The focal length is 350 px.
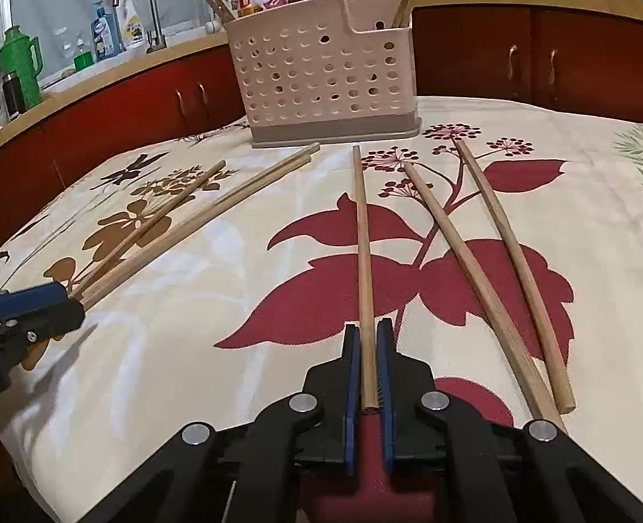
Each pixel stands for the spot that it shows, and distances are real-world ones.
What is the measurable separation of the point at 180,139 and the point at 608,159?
56.9cm

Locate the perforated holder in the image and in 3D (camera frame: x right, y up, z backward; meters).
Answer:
(324,66), at (-0.001, 0.179, -0.286)

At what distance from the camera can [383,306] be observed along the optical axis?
14.8 cm

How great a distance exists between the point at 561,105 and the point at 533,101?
0.057 m

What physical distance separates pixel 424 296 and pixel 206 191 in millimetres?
226

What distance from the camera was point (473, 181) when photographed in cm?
22.0

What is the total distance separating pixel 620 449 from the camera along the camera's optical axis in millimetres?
67

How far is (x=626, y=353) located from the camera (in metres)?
0.092

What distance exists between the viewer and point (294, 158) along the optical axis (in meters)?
0.303

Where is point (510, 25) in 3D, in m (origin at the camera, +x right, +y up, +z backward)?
(0.328, 0.431, -0.451)

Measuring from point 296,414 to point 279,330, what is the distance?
7.7cm

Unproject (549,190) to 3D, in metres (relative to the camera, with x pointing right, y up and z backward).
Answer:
(0.151, 0.048, -0.192)

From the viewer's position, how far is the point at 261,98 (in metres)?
0.330

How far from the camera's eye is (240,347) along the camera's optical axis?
145mm

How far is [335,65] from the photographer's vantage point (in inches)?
11.09

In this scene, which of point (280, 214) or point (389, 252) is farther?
point (280, 214)

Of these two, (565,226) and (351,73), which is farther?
(351,73)

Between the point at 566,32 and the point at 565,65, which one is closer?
the point at 566,32
